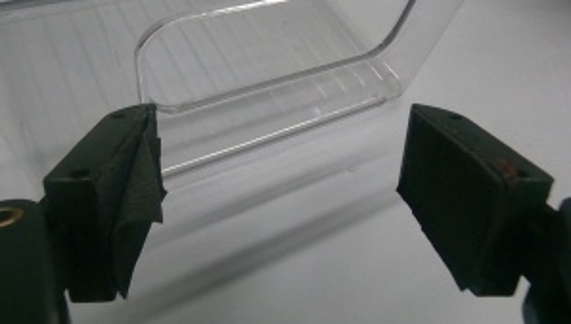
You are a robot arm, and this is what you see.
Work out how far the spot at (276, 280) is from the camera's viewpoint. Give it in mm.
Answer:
139mm
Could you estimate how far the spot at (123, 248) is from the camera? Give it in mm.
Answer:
82mm
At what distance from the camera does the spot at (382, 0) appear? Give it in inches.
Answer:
9.2in
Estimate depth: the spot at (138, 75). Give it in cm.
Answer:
9.8cm
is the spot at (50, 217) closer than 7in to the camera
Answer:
yes
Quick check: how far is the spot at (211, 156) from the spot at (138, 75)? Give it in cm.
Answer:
6.2cm
